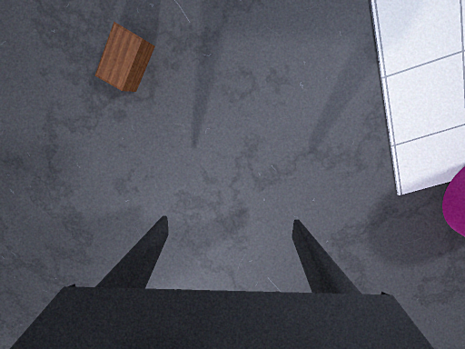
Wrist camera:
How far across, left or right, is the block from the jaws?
left by 0.06 meters
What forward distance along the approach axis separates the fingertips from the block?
0.02 meters
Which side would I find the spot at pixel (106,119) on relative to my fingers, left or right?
left
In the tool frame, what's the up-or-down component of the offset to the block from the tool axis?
up by 0.10 meters
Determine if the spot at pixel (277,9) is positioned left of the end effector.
no
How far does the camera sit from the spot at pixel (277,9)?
0.16 meters
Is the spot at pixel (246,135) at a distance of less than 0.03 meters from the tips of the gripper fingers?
no
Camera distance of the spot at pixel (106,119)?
0.18 meters
